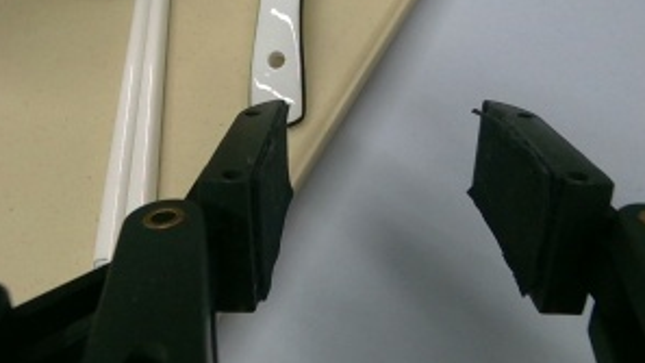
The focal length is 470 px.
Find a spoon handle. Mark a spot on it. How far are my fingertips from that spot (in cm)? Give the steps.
Where the fingertips would meet: at (379, 157), depth ~ 11.2 cm
Spoon handle: at (276, 66), depth ~ 18.7 cm
Ahead = object depth - fingertip depth = 18.7 - 11.2 = 7.5 cm
Right of the fingertips ~ -3.5 cm
Down from the fingertips ~ -3.1 cm
Distance = sqrt(ahead**2 + right**2 + down**2) = sqrt(7.5**2 + (-3.5)**2 + (-3.1)**2) = 8.8 cm
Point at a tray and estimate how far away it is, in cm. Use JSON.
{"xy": [5, 24], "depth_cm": 20.6}
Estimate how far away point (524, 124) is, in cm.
9.2
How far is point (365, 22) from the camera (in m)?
0.201
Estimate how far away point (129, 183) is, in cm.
17.7
